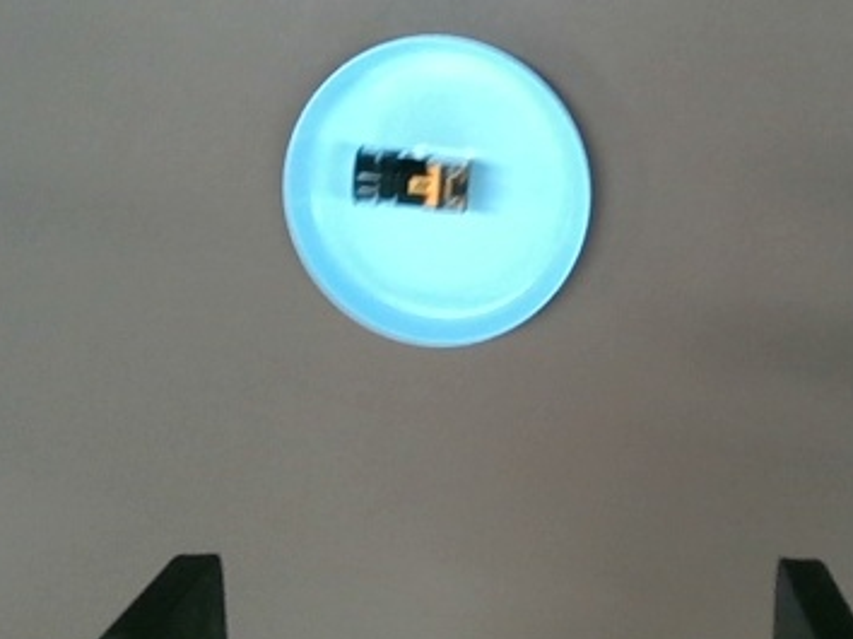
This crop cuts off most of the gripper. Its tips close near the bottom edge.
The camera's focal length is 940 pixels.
- Sideways and up-down adjustment to point the claw at the light blue plate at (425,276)? In centimetres, please. Number only. Count left and up as positive.
= (7.3, 1.3)
- Along the approach direction, how far is the light blue plate past the fingertips? In centimetres, please. Number only.
= 41.7
